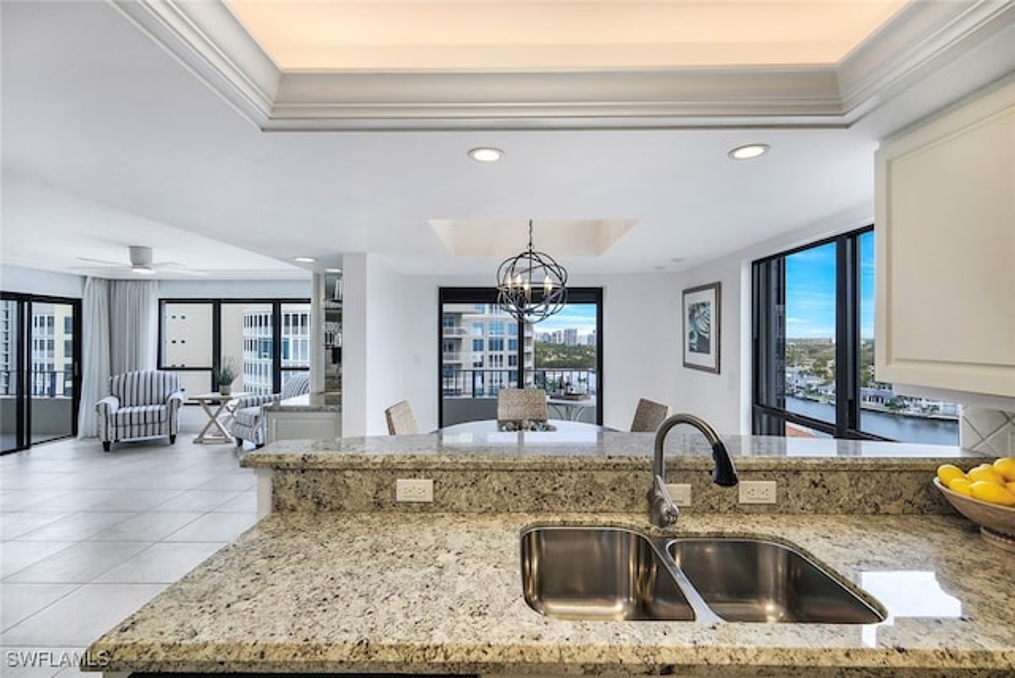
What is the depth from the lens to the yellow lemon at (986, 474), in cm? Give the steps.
Opposite edges: (966, 473), (1005, 478)
True span parallel to the image plane ≈ 10.4 cm
Apparent span = √((1005 - 966)² + (478 - 473)²) = 39 px
Focal length ≈ 470 px
Distance = focal length · true span / apparent span = 470 · 10.4 / 39 = 125.3 cm
